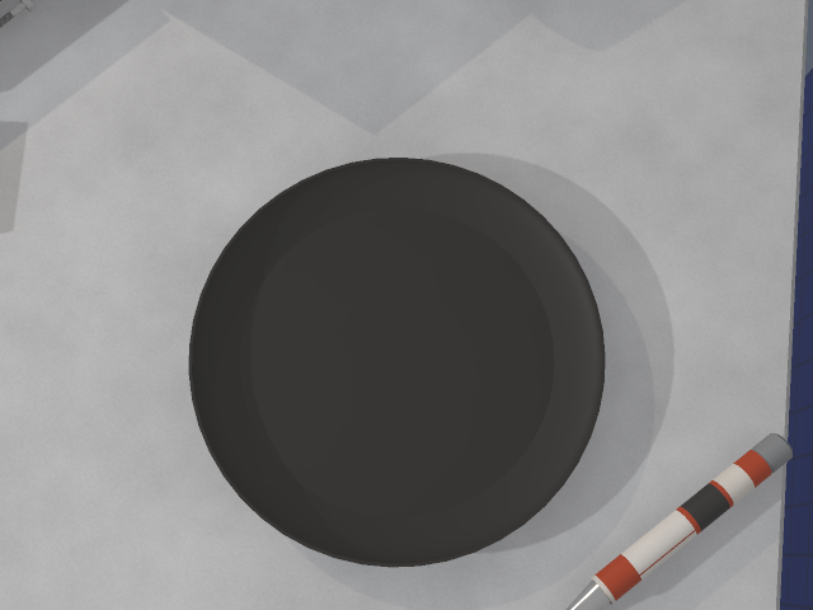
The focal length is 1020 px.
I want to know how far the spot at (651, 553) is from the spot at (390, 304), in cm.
Roughly 12.1 centimeters
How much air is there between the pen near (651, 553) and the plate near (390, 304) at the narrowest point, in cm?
Roughly 2.8 centimeters
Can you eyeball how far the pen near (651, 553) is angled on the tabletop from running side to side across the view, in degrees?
Roughly 37°
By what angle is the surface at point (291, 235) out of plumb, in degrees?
Roughly 72°
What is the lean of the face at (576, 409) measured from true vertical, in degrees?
Roughly 66°
